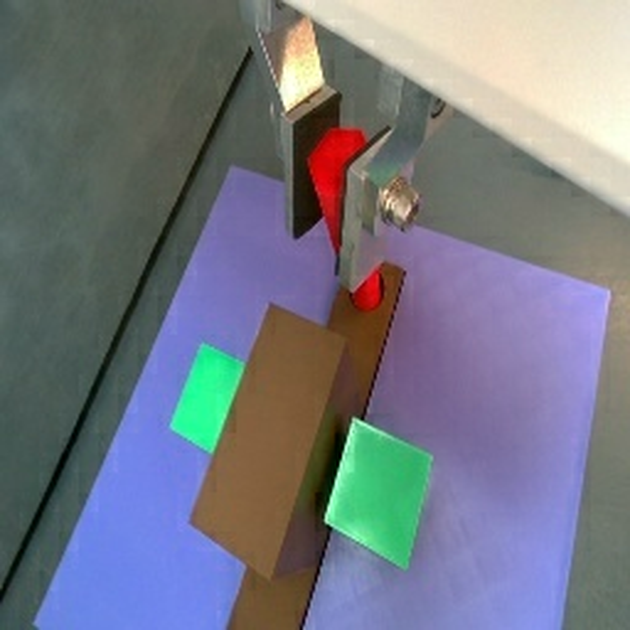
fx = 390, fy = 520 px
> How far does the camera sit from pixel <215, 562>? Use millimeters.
192mm
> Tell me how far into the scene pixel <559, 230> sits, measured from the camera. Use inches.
10.3in
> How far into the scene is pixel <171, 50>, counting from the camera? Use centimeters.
32.9cm
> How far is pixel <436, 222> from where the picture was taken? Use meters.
0.281m
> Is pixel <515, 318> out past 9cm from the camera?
yes
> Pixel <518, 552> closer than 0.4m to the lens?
yes
